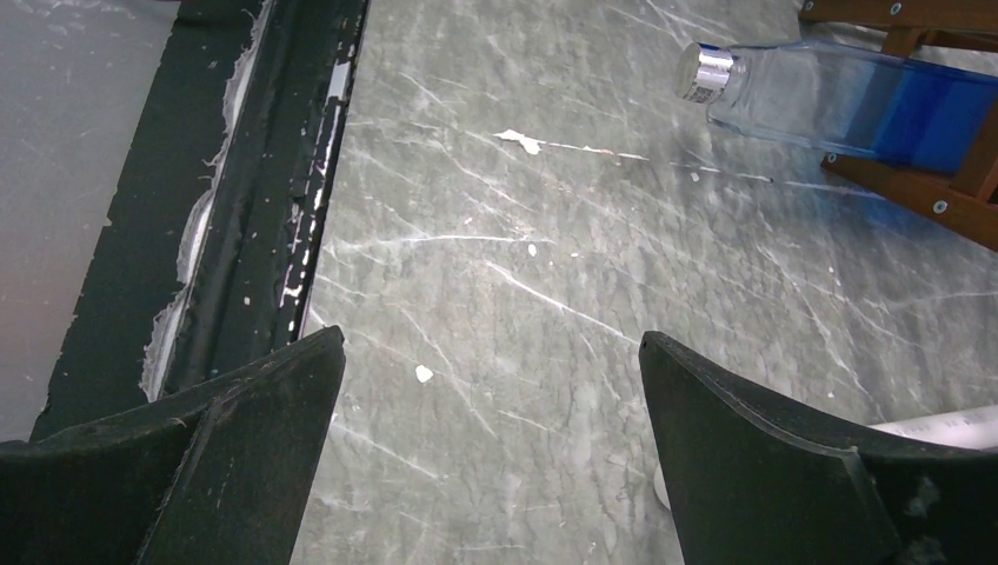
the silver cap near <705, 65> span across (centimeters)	3.3
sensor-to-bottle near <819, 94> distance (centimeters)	31.4
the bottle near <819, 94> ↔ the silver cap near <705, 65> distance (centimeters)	7.6
